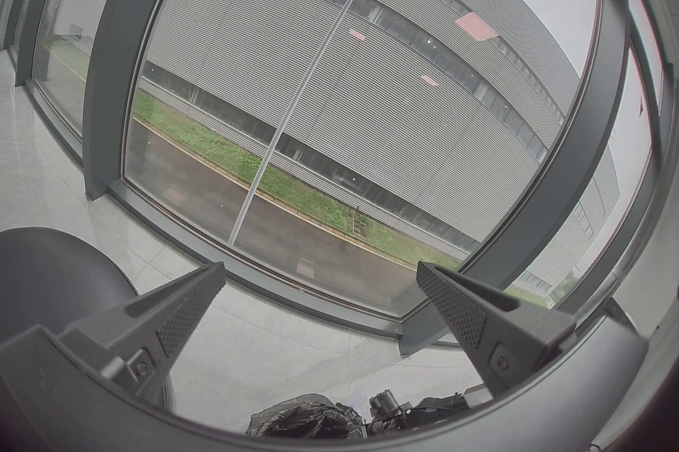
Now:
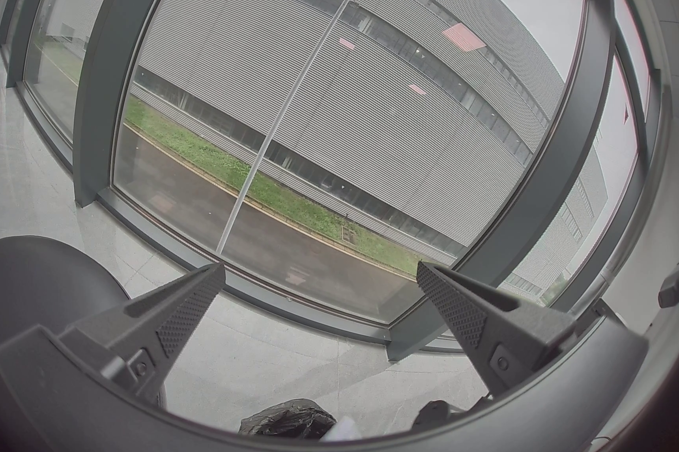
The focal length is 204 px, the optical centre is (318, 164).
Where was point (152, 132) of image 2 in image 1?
[164, 126]
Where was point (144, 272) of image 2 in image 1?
[156, 264]
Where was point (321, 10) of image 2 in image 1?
[330, 1]
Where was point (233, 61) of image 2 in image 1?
[242, 55]
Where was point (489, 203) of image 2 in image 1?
[502, 197]
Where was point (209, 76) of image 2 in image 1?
[219, 70]
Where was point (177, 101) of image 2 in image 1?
[187, 96]
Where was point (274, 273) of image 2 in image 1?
[286, 265]
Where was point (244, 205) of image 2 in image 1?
[255, 197]
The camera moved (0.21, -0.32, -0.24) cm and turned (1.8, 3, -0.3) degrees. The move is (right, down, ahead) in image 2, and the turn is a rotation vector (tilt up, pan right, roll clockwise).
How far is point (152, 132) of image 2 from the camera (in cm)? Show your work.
In image 1: (164, 126)
Lens distortion: too large to triangulate
Depth by eye ≈ 55.8 cm
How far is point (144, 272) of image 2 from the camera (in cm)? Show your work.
In image 1: (156, 264)
Lens distortion: too large to triangulate
Depth by eye ≈ 51.6 cm
